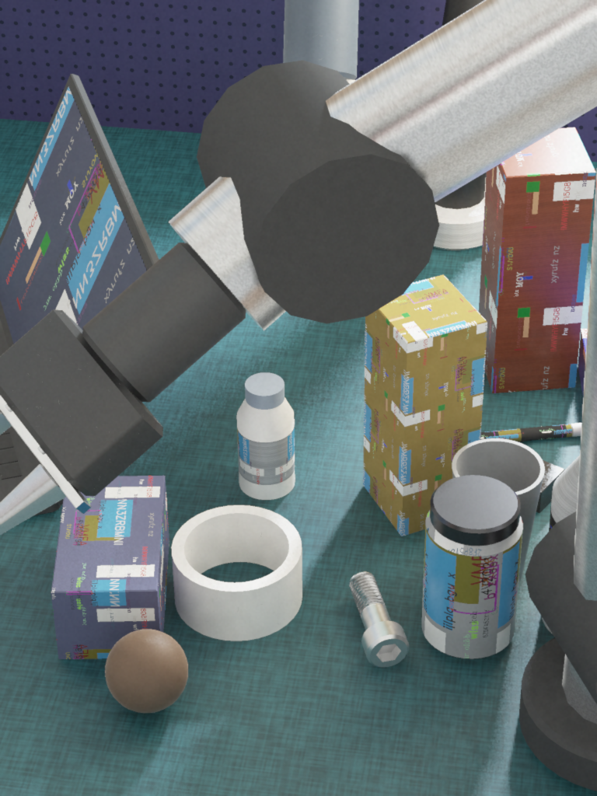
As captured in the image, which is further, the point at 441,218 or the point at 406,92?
the point at 441,218

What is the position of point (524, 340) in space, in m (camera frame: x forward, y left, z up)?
(1.581, -0.186, 0.048)

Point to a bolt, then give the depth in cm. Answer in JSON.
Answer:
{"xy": [378, 623], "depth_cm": 134.7}

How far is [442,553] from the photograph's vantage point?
1.306 meters

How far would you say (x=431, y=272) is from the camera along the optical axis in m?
1.761

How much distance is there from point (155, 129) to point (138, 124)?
0.017 meters

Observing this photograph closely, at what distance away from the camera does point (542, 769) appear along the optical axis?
50.32 inches

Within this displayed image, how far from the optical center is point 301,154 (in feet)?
3.178

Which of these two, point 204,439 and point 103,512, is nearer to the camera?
point 103,512

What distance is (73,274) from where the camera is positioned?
1550 mm

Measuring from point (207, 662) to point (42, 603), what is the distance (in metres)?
0.139

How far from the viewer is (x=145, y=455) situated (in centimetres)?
154.9

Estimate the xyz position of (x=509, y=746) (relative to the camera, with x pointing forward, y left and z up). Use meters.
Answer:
(1.294, -0.142, -0.235)

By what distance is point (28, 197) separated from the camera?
1685 mm

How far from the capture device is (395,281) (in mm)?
1012

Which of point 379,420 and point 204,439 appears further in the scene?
point 204,439

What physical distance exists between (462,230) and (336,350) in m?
0.197

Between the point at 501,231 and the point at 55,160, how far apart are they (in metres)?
0.395
